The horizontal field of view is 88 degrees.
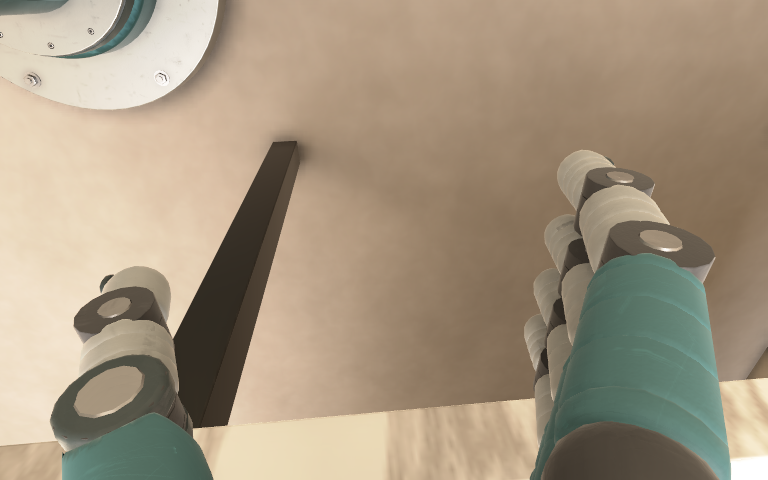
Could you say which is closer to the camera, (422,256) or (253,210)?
(253,210)

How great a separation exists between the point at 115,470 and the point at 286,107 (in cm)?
79.2

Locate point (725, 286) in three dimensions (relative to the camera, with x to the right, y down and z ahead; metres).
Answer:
(0.976, 0.133, 1.140)

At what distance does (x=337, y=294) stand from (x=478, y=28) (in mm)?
681

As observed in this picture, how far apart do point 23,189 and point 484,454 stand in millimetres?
1048

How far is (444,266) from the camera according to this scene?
1022 mm

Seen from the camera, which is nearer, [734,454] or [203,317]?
[734,454]

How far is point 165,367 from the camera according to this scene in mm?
94

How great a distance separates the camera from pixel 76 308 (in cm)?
99.5

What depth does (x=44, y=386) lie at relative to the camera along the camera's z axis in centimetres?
112.3

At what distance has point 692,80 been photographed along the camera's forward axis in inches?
32.59

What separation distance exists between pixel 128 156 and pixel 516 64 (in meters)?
0.800

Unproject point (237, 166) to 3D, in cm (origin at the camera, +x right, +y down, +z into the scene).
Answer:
(-30.9, -15.5, 84.2)

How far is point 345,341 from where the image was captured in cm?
112.9

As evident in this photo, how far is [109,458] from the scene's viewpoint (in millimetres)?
74

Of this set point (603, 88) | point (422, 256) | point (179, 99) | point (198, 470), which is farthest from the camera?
point (422, 256)

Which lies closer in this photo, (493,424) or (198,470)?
(198,470)

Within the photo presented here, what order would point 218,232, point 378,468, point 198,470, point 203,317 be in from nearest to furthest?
1. point 198,470
2. point 378,468
3. point 203,317
4. point 218,232

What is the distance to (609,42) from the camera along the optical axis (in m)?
0.776

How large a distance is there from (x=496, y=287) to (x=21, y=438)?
1.505 meters

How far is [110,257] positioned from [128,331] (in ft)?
3.284

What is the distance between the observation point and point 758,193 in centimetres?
98.6

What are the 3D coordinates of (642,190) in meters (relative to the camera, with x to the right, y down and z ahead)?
(0.064, -0.012, 0.098)
